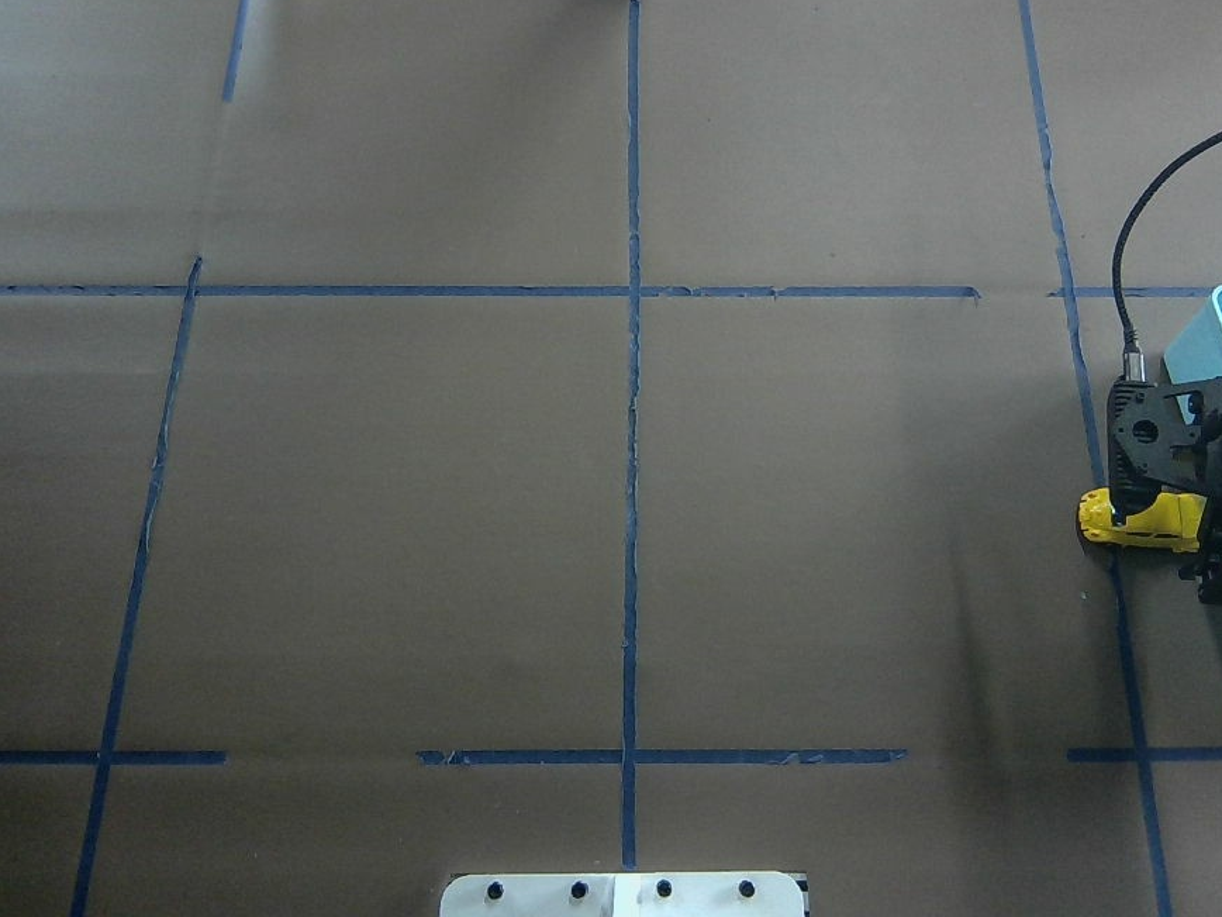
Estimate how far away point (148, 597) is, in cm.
79.4
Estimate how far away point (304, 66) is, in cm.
98.0
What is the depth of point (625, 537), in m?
0.818
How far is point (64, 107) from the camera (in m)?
0.970
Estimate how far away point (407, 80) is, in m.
0.978
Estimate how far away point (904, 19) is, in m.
1.016
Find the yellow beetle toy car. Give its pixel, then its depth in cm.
(1170, 523), 78.7 cm
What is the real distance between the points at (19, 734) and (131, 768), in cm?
9.3
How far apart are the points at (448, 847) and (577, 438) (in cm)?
33.3
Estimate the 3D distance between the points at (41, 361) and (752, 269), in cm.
63.5
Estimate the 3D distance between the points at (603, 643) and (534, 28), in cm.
61.8
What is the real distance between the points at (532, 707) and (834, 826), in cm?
24.5
